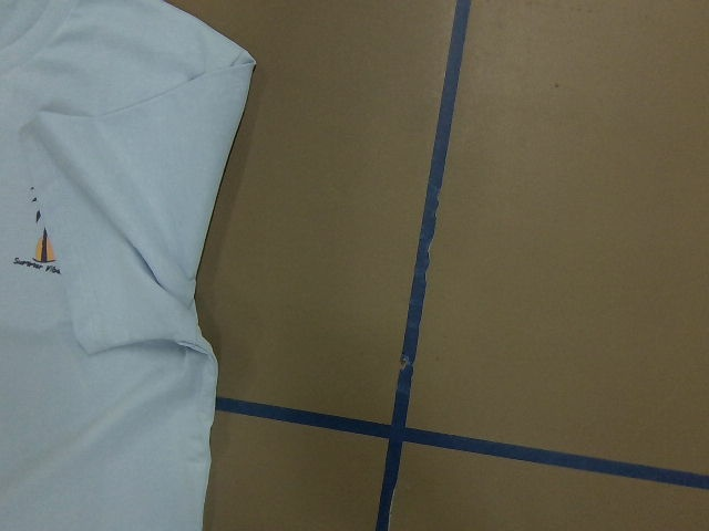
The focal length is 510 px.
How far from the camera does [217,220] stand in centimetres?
38.1

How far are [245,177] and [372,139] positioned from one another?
3.87 inches

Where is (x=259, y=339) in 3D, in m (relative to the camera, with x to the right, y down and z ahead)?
(-0.070, 0.055, 0.375)

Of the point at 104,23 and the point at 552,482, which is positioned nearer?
the point at 552,482

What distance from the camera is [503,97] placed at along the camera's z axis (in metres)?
0.372

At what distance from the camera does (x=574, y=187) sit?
0.367 m

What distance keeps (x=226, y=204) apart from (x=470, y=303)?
193mm

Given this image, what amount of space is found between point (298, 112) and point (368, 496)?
28.4cm

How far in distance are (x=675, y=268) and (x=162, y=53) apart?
407 millimetres

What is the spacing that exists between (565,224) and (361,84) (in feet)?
0.589

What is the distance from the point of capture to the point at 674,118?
14.38 inches

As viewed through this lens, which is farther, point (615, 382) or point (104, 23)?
point (104, 23)

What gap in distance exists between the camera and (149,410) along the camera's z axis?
0.372 meters

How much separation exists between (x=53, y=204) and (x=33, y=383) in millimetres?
135

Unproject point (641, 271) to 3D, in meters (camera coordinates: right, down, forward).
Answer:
(0.203, 0.005, 0.362)

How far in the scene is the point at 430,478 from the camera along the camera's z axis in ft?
1.194

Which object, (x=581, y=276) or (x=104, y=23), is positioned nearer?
(x=581, y=276)

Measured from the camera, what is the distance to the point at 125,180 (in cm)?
38.5

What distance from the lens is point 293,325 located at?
37.4 centimetres

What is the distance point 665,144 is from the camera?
0.365 metres

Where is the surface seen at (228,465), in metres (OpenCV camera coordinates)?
(-0.092, 0.147, 0.372)
